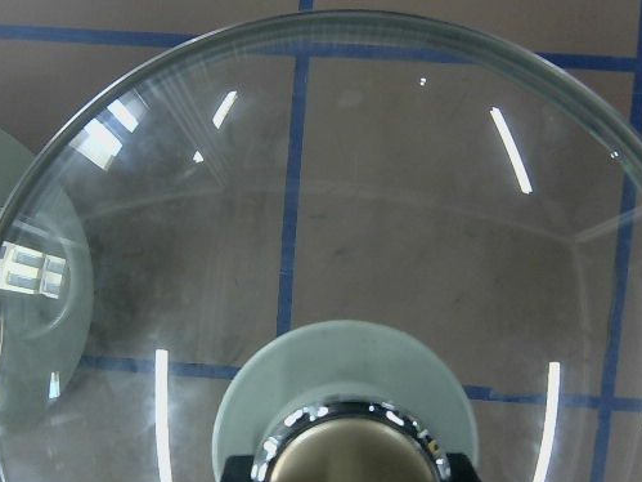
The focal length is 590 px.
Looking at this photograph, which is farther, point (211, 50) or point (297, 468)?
point (211, 50)

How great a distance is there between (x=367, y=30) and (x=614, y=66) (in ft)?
1.008

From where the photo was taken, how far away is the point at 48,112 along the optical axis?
0.433m

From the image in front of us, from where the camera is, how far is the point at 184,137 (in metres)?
0.205

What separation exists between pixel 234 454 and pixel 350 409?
0.038m

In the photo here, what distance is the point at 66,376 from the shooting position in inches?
8.39

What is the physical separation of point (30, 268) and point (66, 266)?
0.013 metres

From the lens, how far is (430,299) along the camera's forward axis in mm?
402

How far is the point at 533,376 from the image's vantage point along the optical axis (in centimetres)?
41.6

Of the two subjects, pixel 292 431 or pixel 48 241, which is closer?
pixel 292 431

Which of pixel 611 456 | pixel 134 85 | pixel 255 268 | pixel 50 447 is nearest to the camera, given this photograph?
pixel 134 85

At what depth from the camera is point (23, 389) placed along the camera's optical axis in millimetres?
197

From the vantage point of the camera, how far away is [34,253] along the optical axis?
0.193 m

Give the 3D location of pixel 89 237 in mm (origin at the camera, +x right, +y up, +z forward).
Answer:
(-81, 1, 206)

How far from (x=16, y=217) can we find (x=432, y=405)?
0.450ft

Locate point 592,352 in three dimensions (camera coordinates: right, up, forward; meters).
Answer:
(0.182, -0.075, 0.402)

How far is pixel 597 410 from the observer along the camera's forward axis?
40.8 cm

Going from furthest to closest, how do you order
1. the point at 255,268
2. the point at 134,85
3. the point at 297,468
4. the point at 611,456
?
the point at 611,456 → the point at 255,268 → the point at 134,85 → the point at 297,468

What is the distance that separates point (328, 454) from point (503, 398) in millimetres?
324

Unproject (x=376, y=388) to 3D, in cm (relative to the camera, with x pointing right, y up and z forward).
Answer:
(1.4, -3.8, 15.2)

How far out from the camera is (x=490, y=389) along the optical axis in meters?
0.424

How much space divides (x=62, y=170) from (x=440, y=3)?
1.062 feet

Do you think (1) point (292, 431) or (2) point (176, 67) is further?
(2) point (176, 67)
